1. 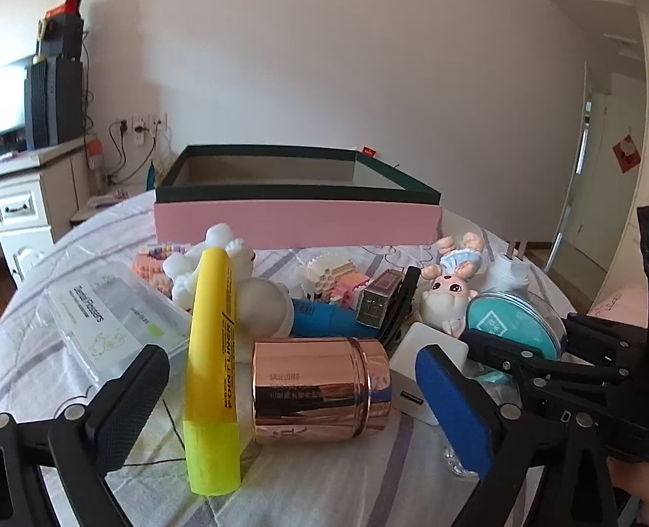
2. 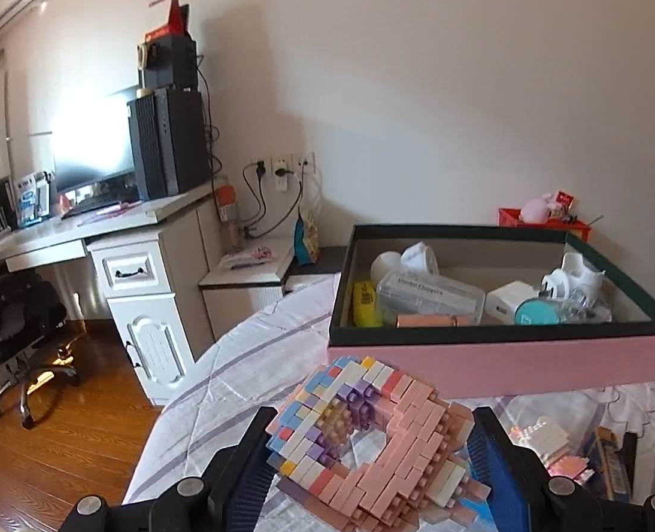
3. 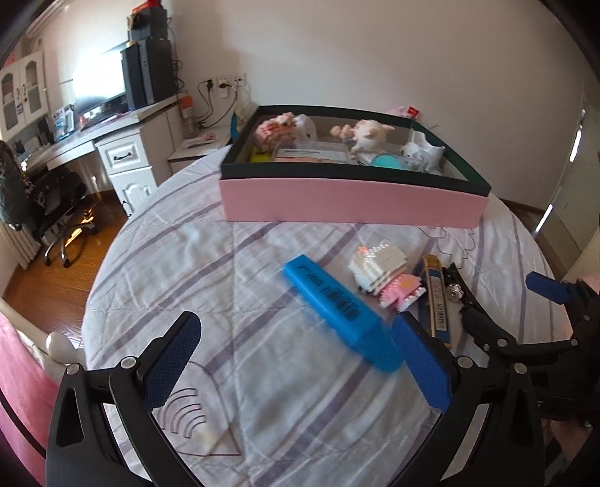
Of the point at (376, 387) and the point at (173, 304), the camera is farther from the point at (173, 304).
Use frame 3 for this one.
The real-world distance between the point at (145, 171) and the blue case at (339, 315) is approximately 1.113 m.
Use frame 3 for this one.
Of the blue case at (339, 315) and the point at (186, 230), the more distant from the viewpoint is the point at (186, 230).
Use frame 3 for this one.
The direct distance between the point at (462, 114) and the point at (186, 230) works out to 1.838 m.
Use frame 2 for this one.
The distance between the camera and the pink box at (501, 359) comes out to 0.223 m.
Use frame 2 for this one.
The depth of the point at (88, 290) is 1.826 m.
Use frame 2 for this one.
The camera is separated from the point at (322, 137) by 1.380 m.
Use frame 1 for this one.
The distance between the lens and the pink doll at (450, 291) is 0.184 m.
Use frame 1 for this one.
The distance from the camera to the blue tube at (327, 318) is 0.177 m.
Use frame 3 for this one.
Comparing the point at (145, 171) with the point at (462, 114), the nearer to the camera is the point at (145, 171).
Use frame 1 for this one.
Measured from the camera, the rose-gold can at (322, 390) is 0.104 m away.
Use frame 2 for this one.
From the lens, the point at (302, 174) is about 1.436 m away.
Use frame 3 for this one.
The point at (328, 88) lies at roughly 1.103 m from the camera.
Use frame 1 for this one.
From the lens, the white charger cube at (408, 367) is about 0.140 m away.
